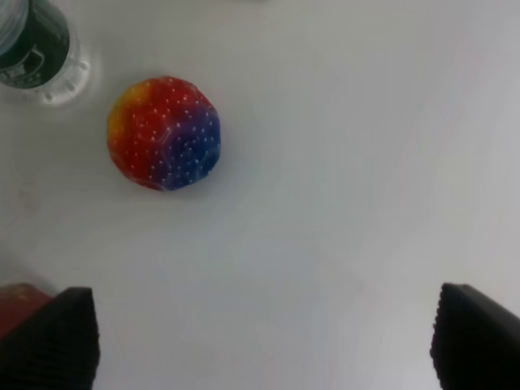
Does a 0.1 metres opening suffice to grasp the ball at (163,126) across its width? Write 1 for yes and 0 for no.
1
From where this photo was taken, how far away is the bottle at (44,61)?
0.288 metres
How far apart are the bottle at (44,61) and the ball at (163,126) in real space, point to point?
0.086 metres
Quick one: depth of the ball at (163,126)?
0.268 metres
